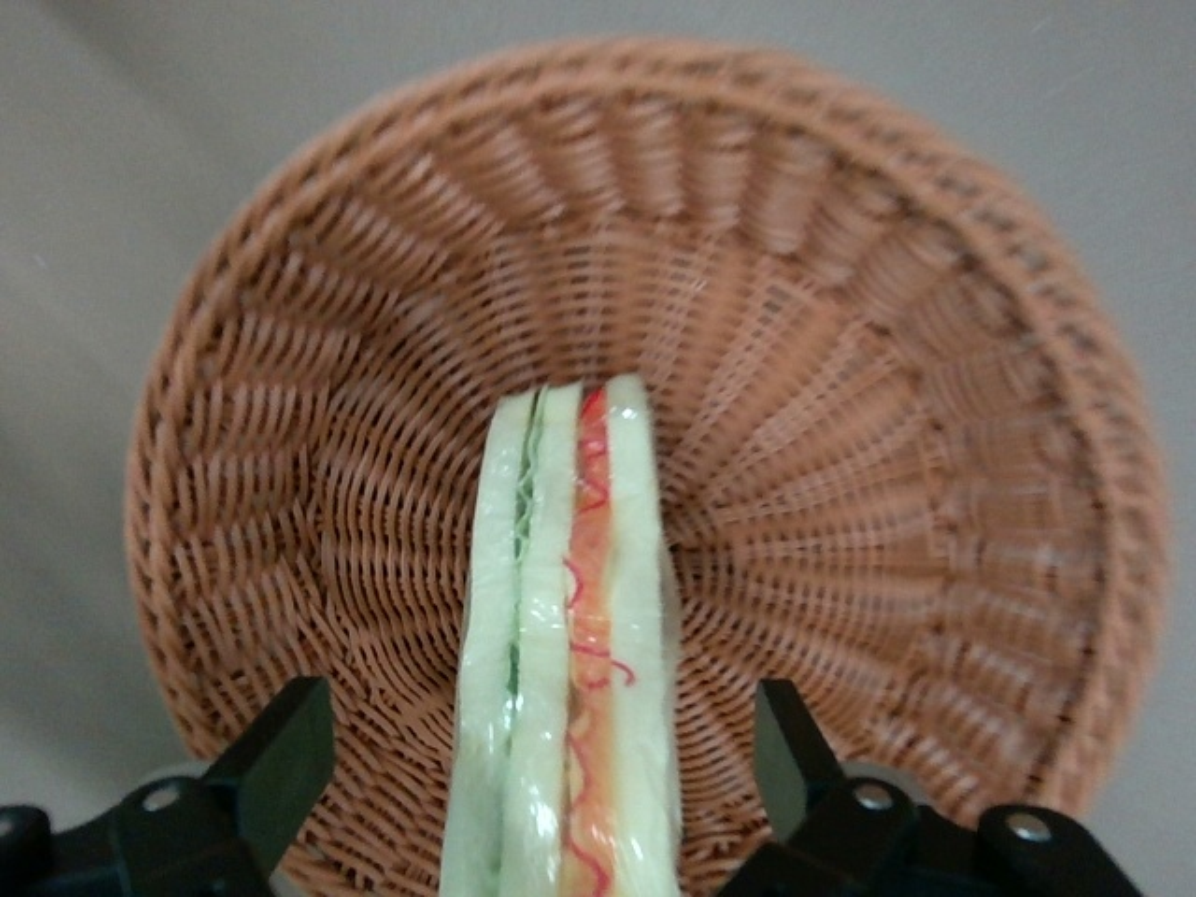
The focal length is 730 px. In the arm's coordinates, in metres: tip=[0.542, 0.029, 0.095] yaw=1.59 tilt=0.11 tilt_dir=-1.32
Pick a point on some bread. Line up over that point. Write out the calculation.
Bread: at (539, 729)
Going straight down, the gripper lands at: (555, 673)
Offset right in the image: about -0.003 m
Offset up in the image: about -0.012 m
Image right, in the arm's axes = (cos(yaw), sin(yaw)) = (cos(1.59), sin(1.59)) = (-0.019, 1.000)
Image up, in the arm's axes = (-sin(yaw), cos(yaw)) = (-1.000, -0.019)
Move = offset right * image right + offset up * image up = -0.003 * (-0.019, 1.000) + (-0.012) * (-1.000, -0.019) = (0.012, -0.003) m
Target = tip + move = (0.542, 0.029) + (0.012, -0.003) = (0.554, 0.026) m
Distance to move = sqrt(0.012^2 + (-0.003)^2) = 0.012 m
Lined up to begin with (within 0.02 m)? 0.012 < 0.02, so yes
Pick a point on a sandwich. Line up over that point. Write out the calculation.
Sandwich: at (570, 617)
Going straight down, the gripper lands at: (555, 673)
Offset right in the image: about 0.002 m
Offset up in the image: about 0.010 m
Image right, in the arm's axes = (cos(yaw), sin(yaw)) = (cos(1.59), sin(1.59)) = (-0.019, 1.000)
Image up, in the arm's axes = (-sin(yaw), cos(yaw)) = (-1.000, -0.019)
Move = offset right * image right + offset up * image up = 0.002 * (-0.019, 1.000) + 0.010 * (-1.000, -0.019) = (-0.010, 0.002) m
Target = tip + move = (0.542, 0.029) + (-0.010, 0.002) = (0.532, 0.031) m
Distance to move = sqrt((-0.010)^2 + 0.002^2) = 0.010 m
Lined up to begin with (within 0.02 m)? 0.010 < 0.02, so yes
